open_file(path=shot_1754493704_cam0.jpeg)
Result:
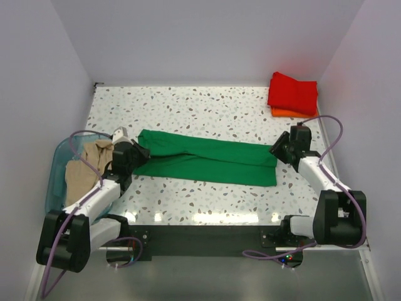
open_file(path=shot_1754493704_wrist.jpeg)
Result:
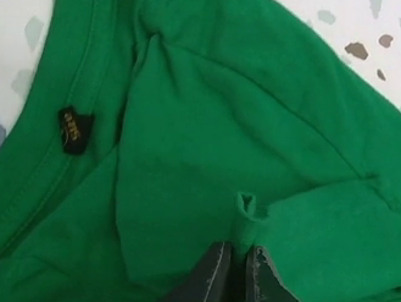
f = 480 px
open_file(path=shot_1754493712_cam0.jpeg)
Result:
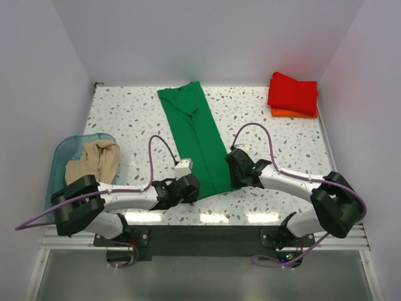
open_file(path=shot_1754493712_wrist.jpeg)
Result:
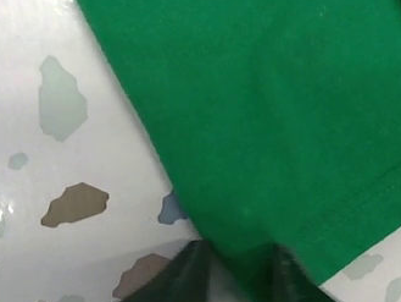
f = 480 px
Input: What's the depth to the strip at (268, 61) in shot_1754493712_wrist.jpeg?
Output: 14.2 cm.
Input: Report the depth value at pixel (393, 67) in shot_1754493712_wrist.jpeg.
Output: 15.0 cm.
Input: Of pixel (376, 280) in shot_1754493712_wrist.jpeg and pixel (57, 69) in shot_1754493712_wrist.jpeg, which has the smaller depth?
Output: Pixel (57, 69) in shot_1754493712_wrist.jpeg.
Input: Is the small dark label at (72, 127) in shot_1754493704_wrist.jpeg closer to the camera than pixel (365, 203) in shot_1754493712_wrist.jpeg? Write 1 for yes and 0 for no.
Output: 0
